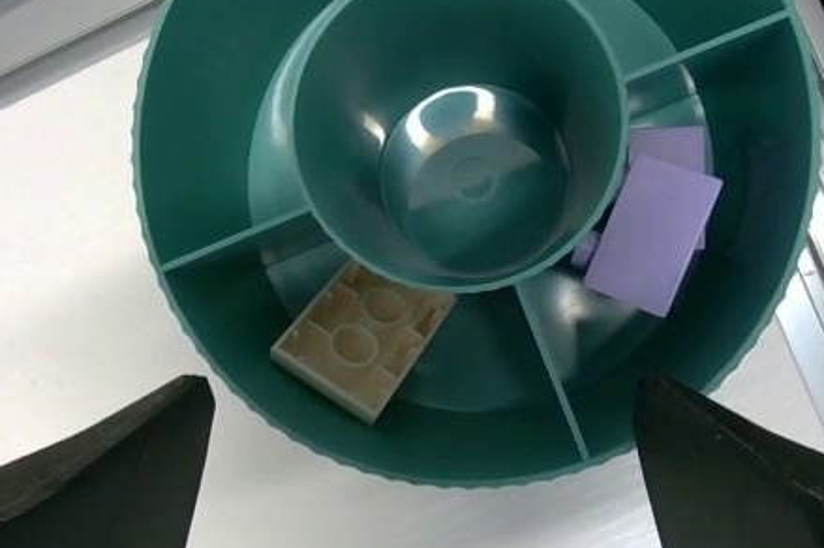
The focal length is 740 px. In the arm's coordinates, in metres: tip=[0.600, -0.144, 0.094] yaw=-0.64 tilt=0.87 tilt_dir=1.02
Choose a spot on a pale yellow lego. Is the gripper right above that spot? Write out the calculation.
Pale yellow lego: at (365, 331)
Where the gripper would land: (445, 362)
Error right in the picture ≈ -0.020 m
Error up in the picture ≈ 0.010 m
Picture right, in the arm's axes = (cos(yaw), sin(yaw)) = (cos(-0.64), sin(-0.64)) = (0.802, -0.597)
Picture up, in the arm's axes = (-sin(yaw), cos(yaw)) = (0.597, 0.802)
Move = error right * picture right + error up * picture up = -0.020 * (0.802, -0.597) + 0.010 * (0.597, 0.802) = (-0.010, 0.020) m
New position = tip + move = (0.600, -0.144) + (-0.010, 0.020) = (0.590, -0.124) m
Length of the move = sqrt((-0.010)^2 + 0.020^2) = 0.022 m
Lined up (within 0.02 m)? 0.022 >= 0.02, so no
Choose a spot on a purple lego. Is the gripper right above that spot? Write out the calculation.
Purple lego: at (656, 224)
Where the gripper would land: (445, 362)
Error right in the picture ≈ 0.052 m
Error up in the picture ≈ 0.035 m
Picture right, in the arm's axes = (cos(yaw), sin(yaw)) = (cos(-0.64), sin(-0.64)) = (0.802, -0.597)
Picture up, in the arm's axes = (-sin(yaw), cos(yaw)) = (0.597, 0.802)
Move = error right * picture right + error up * picture up = 0.052 * (0.802, -0.597) + 0.035 * (0.597, 0.802) = (0.063, -0.003) m
New position = tip + move = (0.600, -0.144) + (0.063, -0.003) = (0.663, -0.147) m
Length of the move = sqrt(0.063^2 + (-0.003)^2) = 0.063 m
Lined up (within 0.02 m)? 0.063 >= 0.02, so no
